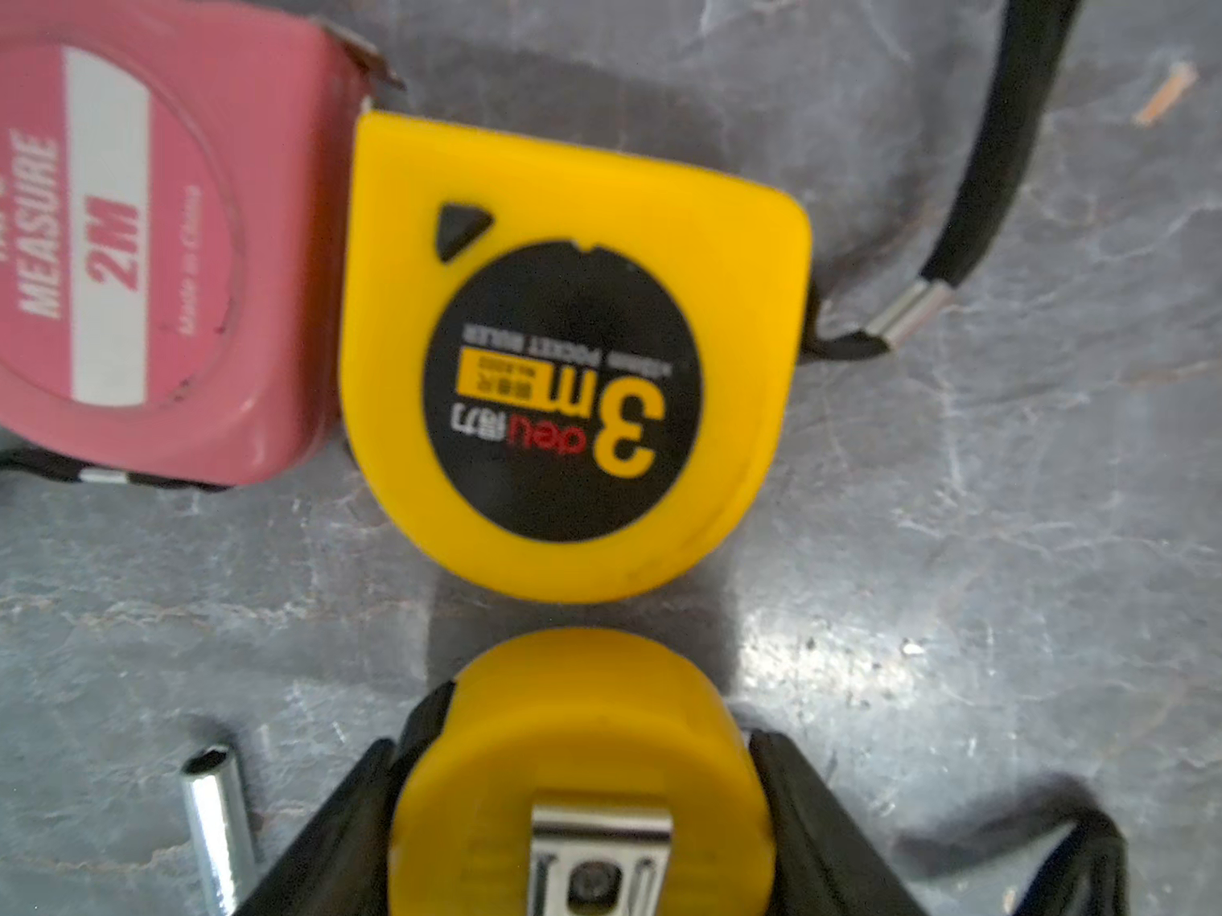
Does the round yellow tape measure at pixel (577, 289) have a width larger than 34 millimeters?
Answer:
yes
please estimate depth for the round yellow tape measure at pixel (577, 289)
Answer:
Around 64 millimeters.
